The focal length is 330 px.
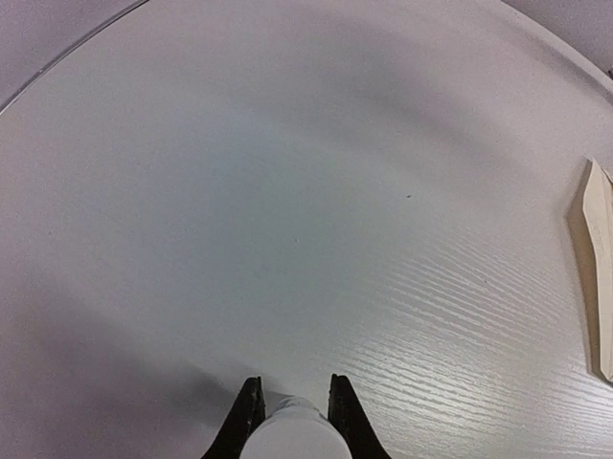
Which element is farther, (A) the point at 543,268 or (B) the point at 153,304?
(A) the point at 543,268

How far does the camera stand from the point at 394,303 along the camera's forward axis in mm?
147

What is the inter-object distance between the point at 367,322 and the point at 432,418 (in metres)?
0.06

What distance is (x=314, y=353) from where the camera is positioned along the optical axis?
0.436 ft

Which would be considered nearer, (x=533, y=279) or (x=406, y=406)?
(x=406, y=406)

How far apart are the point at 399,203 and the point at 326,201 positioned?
1.65 inches

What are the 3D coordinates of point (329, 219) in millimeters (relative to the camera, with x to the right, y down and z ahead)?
(16, -3, 164)

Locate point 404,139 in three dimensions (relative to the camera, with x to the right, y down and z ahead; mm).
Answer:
(69, -55, 199)

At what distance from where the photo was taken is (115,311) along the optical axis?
130mm

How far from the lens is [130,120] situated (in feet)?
0.60

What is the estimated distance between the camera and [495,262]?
16.4 cm

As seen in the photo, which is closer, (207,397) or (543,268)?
(207,397)

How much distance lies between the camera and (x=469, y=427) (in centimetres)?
12.0

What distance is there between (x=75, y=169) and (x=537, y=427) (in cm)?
30.2

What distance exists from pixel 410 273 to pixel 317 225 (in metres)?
0.05

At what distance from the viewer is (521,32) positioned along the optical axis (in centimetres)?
36.0

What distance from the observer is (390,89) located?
223 millimetres
